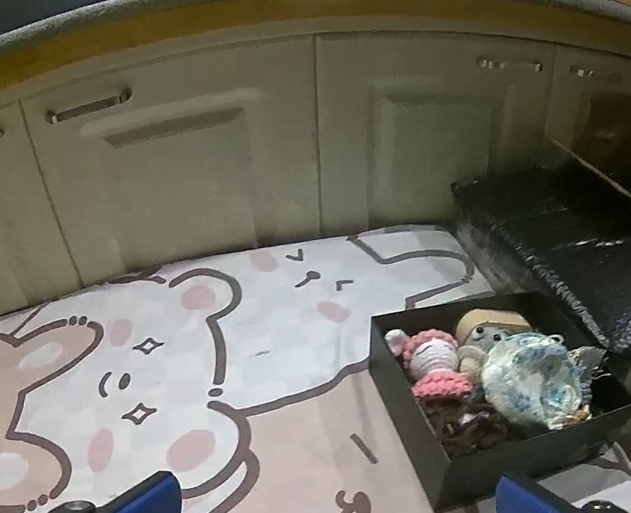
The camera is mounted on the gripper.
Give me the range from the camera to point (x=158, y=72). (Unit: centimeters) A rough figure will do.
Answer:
52 cm
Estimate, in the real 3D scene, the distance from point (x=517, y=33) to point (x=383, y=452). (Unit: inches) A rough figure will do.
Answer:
22 in
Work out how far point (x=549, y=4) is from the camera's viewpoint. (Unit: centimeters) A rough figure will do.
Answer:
54 cm
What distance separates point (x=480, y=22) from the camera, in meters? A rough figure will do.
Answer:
0.55 m
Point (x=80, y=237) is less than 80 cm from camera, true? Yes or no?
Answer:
yes
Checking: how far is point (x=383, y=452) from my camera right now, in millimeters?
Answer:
396 mm
